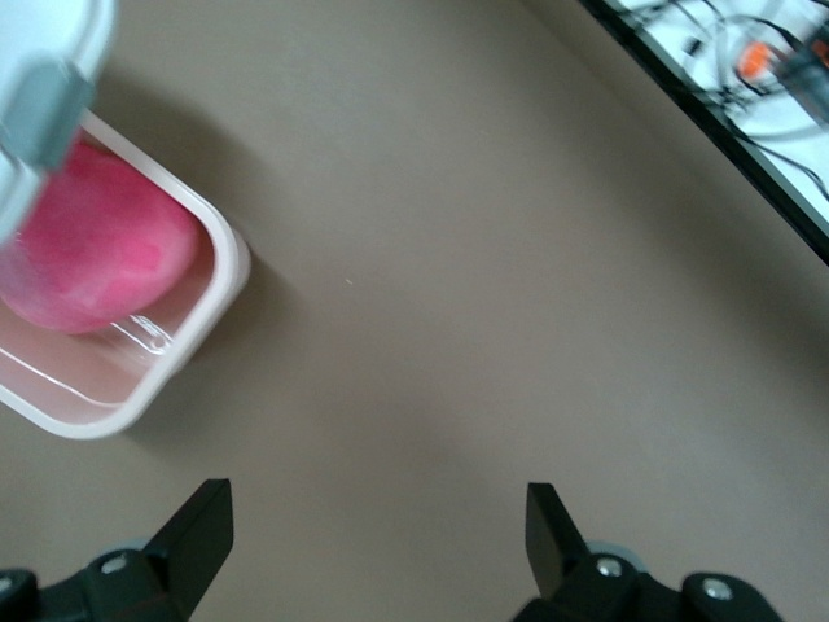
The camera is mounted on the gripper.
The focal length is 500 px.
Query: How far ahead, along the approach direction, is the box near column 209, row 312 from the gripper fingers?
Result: 9.7 inches
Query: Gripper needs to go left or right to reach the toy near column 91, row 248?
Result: left
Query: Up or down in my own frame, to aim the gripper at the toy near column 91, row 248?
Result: up
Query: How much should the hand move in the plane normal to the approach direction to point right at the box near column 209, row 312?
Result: left 6.1 inches and up 1.2 inches
